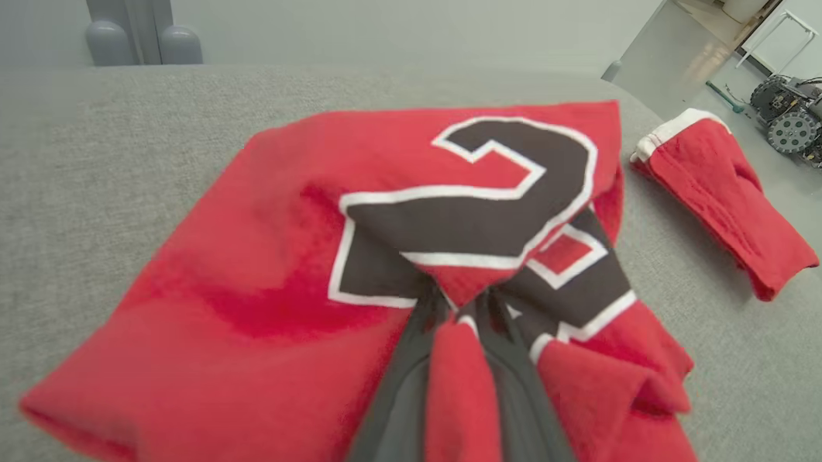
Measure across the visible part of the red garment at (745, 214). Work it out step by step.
Physical size ≈ 15.5 cm
Edges: (661, 126), (799, 271)
Apparent size = √((799 - 661)² + (271 - 126)²) = 200 px
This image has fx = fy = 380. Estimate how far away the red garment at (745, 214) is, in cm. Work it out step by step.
Depth = focal length × physical size / apparent size = 380 × 15.5 / 200 = 29.4 cm
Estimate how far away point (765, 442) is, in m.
0.214
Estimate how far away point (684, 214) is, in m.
0.320
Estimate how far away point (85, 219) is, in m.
0.139
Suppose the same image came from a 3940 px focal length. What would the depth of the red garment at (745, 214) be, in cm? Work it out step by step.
Depth = focal length × physical size / apparent size = 3940 × 15.5 / 200 = 305.4 cm
